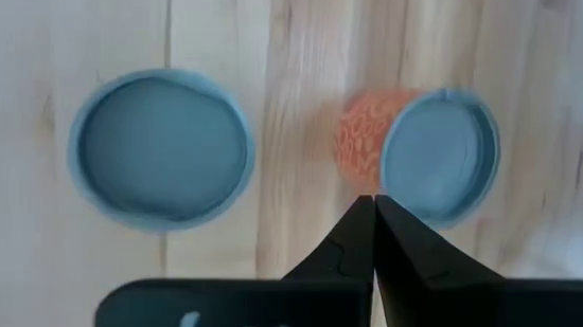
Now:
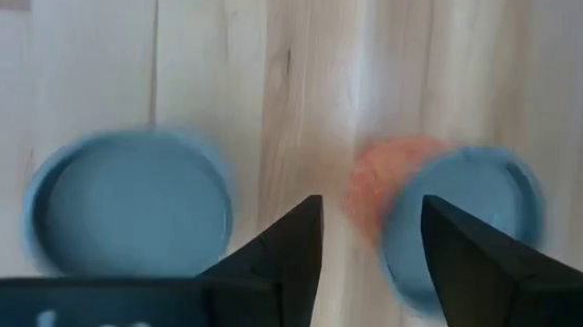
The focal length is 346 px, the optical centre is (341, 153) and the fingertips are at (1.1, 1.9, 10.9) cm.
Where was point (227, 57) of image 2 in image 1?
[235, 13]
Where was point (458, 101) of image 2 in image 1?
[428, 58]
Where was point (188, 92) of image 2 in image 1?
[200, 44]
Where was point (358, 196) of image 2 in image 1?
[348, 139]
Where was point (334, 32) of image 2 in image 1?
out of view
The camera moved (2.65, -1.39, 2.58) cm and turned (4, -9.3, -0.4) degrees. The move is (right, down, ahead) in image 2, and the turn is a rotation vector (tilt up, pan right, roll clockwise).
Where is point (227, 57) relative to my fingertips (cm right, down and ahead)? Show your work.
Match in image 1: (235, 13)
Lens distortion: small
With the camera's turn undone = (235, 13) rotated by (-4, 9.3, 0.4) degrees = (297, 44)
Disparity in x = 297 − 227 = 70 px
Pixels from centre = 297 − 341 = -44 px
Depth = (focal length × move right − pixels from centre × move ahead) / disparity = (346 × 2.65 − (-44) × 2.58) / 70 = (916.9 − (-113.52)) / 70 = 1030.42 / 70 = 14.7 cm
Right of the camera = (x − centre x) × depth / focal length = (227 − 341) × 14.7 / 346 = -4.8 cm
Down from the camera = (y − centre y) × depth / focal length = (57 − 153) × 14.7 / 346 = -4.1 cm
From the fingertips = (right, down, depth) − fingertips = (-4.8, -4.1, 14.7) − (1.1, 1.9, 10.9) = (-5.9, -6.0, 3.8) cm
Between the fingers? no
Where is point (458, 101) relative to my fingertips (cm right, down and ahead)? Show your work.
Match in image 1: (428, 58)
Lens distortion: small
With the camera's turn undone = (428, 58) rotated by (-4, 9.3, 0.4) degrees = (489, 80)
Disparity in x = 489 − 458 = 31 px
Pixels from centre = 489 − 341 = 148 px
Depth = (focal length × move right − pixels from centre × move ahead) / disparity = (346 × 2.65 − 148 × 2.58) / 31 = (916.9 − 381.84) / 31 = 535.06 / 31 = 17.3 cm
Right of the camera = (x − centre x) × depth / focal length = (458 − 341) × 17.3 / 346 = 5.9 cm
Down from the camera = (y − centre y) × depth / focal length = (101 − 153) × 17.3 / 346 = -2.6 cm
From the fingertips = (right, down, depth) − fingertips = (5.9, -2.6, 17.3) − (1.1, 1.9, 10.9) = (4.8, -4.5, 6.4) cm
Between the fingers? no
